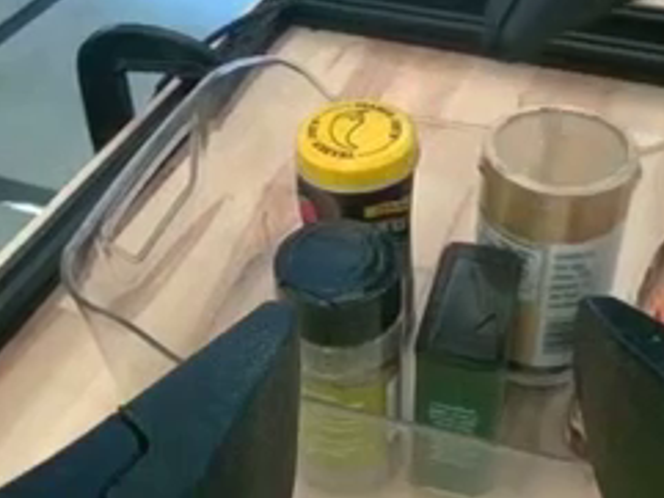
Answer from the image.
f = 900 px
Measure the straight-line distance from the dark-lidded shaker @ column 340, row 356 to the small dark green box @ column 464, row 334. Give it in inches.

1.7 inches.

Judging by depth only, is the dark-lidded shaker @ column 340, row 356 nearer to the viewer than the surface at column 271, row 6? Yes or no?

Yes.

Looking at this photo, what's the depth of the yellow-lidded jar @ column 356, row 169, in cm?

34.2 centimeters.

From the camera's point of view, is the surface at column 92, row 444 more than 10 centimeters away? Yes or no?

No.

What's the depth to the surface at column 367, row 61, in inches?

23.9 inches.

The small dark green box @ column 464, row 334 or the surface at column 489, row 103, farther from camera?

The surface at column 489, row 103.

